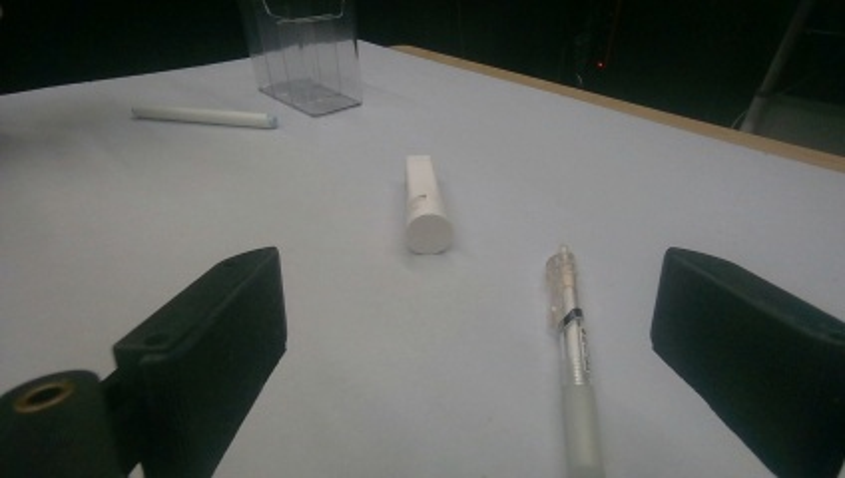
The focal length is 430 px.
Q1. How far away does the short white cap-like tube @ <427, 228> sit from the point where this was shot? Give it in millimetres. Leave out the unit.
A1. 235

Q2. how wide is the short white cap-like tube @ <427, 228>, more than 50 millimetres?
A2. no

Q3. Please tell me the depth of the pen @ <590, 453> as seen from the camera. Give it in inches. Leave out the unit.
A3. 6

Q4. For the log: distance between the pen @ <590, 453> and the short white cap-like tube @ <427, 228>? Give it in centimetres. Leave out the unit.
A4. 13

